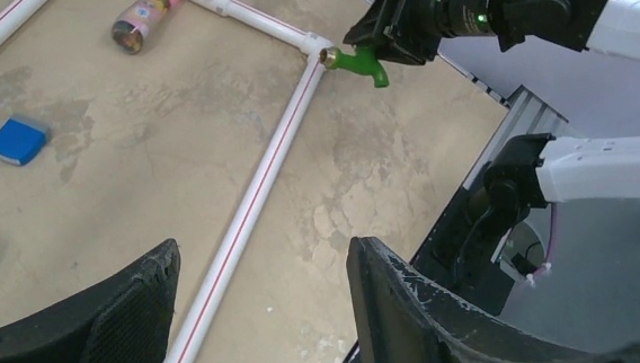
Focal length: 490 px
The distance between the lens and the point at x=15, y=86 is 56 centimeters.
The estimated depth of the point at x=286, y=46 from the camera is 73 centimeters.
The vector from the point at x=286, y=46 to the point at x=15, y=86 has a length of 37 centimeters.
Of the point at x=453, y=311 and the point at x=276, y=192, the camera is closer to the point at x=453, y=311.
